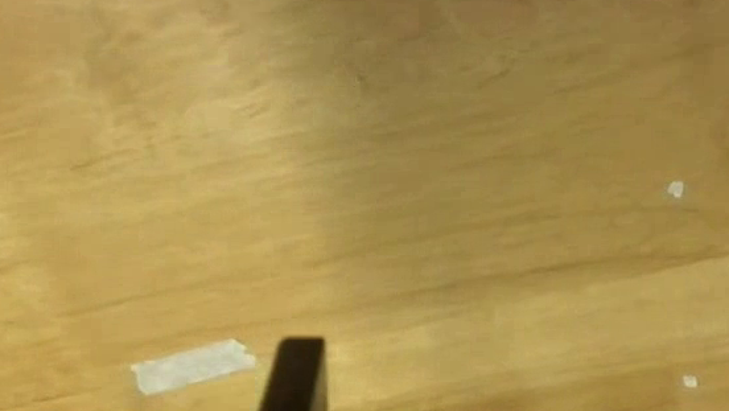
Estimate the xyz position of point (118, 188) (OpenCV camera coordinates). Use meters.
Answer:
(-0.076, -0.005, 0.309)

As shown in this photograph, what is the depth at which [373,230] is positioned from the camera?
0.316m

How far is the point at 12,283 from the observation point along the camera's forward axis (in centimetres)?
32.2

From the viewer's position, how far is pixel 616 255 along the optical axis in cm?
32.0

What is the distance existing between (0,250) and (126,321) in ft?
0.148

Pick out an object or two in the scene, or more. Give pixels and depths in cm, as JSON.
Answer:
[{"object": "short whitish tape strip", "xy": [190, 368], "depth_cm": 33.6}]

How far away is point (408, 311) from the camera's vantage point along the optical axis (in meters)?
0.328

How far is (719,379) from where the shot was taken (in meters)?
0.341

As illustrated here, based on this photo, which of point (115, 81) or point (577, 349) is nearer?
point (115, 81)

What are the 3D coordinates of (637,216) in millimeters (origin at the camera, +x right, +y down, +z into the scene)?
(90, 3, 314)

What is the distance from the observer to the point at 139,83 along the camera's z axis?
0.296 m

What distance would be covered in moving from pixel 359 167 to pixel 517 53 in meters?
0.059

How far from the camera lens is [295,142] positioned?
30.3cm

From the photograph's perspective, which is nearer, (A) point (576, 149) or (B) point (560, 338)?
(A) point (576, 149)

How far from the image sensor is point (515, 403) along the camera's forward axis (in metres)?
0.344

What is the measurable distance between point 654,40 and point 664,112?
0.077 feet

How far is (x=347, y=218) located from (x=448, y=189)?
0.110ft
